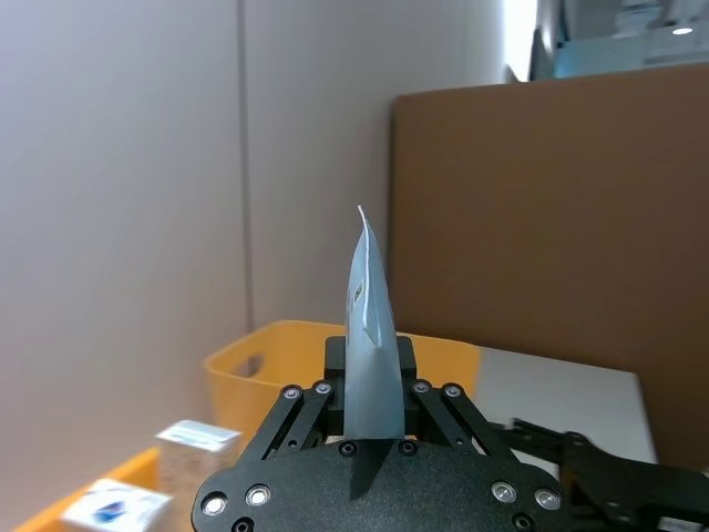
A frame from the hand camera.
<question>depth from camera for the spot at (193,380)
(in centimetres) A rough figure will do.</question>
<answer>53</answer>
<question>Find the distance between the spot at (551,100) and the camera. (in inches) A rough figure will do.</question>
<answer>29</answer>
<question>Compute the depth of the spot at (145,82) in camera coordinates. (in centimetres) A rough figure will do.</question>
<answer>43</answer>
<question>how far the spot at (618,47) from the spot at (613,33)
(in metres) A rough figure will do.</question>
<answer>0.09</answer>
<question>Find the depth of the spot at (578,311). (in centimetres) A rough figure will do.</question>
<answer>80</answer>
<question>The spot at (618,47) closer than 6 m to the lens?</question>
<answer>Yes</answer>
